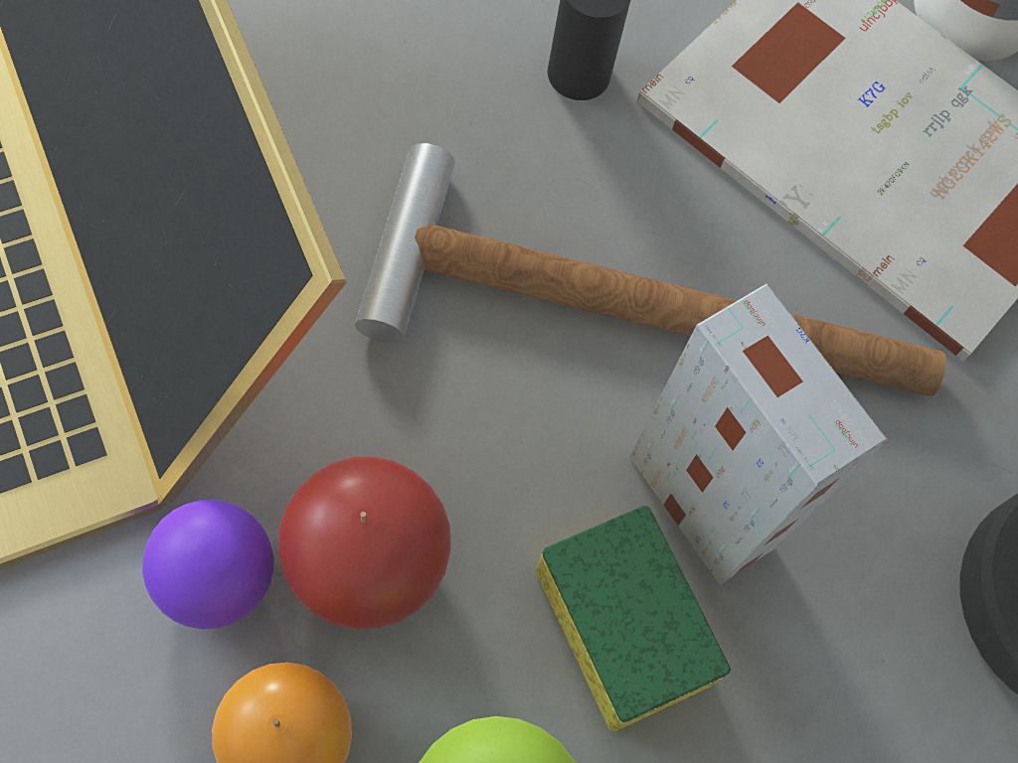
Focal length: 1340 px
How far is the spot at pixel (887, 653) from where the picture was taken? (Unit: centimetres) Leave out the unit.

67.5

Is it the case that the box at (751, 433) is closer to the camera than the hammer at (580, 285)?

yes

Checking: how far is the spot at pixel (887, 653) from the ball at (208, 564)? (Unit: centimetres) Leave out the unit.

33.9

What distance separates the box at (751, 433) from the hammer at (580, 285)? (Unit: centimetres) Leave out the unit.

18.5

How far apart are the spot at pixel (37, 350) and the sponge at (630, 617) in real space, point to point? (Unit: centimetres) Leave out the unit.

33.0

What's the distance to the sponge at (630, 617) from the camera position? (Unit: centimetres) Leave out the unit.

63.1

